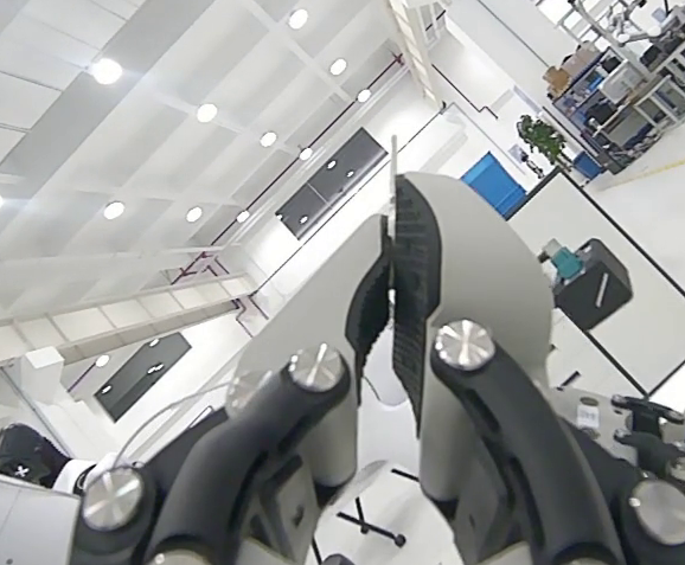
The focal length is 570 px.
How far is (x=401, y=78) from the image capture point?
235.34 inches

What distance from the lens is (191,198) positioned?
6043mm

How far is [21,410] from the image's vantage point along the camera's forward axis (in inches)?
232.34

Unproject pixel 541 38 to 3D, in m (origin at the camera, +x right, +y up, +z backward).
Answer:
(1.825, 2.195, -4.750)

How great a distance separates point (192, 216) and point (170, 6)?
9.073 feet

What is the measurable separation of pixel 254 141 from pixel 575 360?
451.1 cm

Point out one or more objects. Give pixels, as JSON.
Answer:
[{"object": "key", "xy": [395, 174]}]

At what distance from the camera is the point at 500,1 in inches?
187.63

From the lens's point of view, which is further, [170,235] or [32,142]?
[170,235]

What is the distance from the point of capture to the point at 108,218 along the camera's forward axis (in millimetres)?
5341

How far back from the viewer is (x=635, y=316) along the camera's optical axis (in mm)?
2196

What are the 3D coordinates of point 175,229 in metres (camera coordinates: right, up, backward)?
(-1.789, 0.613, -6.285)

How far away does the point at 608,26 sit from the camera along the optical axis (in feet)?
17.935

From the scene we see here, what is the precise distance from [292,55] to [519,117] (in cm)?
245.3

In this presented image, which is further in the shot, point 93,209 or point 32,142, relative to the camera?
point 93,209

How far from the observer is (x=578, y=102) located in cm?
574.6

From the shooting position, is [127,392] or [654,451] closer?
[654,451]

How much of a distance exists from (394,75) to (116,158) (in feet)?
10.083
